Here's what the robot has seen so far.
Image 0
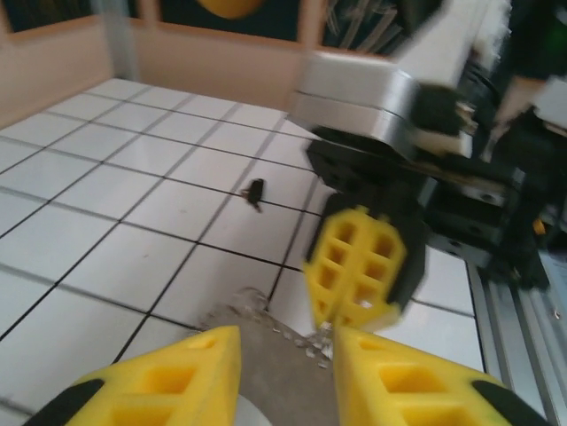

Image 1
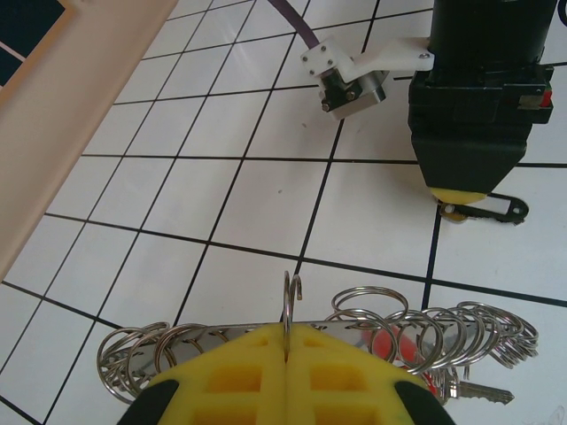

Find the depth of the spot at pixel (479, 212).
about 10 inches
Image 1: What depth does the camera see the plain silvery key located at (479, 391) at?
about 8 inches
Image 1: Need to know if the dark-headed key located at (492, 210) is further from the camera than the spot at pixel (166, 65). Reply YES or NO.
NO
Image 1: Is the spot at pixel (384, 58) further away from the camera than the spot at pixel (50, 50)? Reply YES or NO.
NO
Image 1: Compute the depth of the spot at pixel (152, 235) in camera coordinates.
about 15 inches
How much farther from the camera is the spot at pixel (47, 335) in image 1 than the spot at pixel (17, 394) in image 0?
4 inches
